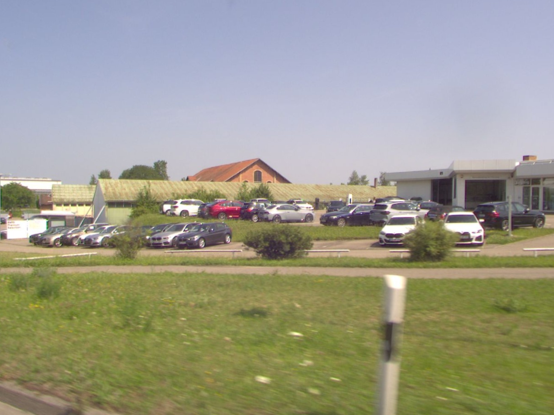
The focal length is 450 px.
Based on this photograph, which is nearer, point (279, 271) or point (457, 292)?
point (457, 292)

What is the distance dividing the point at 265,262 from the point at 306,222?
15.1 m

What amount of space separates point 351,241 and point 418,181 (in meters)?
45.2

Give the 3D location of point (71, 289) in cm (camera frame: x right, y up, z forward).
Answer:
(-379, -146, 825)

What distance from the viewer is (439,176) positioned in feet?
201

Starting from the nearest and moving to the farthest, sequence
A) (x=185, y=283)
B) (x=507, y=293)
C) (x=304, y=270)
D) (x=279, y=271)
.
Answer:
(x=507, y=293) → (x=185, y=283) → (x=279, y=271) → (x=304, y=270)

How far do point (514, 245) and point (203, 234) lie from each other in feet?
54.8

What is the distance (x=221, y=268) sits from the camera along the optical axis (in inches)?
552

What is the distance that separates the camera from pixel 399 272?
1301cm

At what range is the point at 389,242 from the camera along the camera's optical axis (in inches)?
858

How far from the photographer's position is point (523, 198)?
46.4 m

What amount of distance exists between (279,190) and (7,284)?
67366 millimetres

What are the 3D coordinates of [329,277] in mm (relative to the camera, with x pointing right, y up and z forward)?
(1344, -1737, 11657)

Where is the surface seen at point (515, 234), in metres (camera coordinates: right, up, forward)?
(12.58, -1.39, 23.97)

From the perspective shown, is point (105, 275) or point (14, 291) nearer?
point (14, 291)

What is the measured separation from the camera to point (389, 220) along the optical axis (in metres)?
23.5

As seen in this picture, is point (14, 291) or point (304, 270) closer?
point (14, 291)

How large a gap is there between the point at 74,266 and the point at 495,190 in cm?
5482

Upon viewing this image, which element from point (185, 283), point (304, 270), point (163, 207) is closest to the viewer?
point (185, 283)

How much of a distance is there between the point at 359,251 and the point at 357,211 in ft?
34.5

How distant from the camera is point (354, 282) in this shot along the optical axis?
35.7 ft

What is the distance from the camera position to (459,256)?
51.2ft

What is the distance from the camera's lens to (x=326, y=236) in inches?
1088
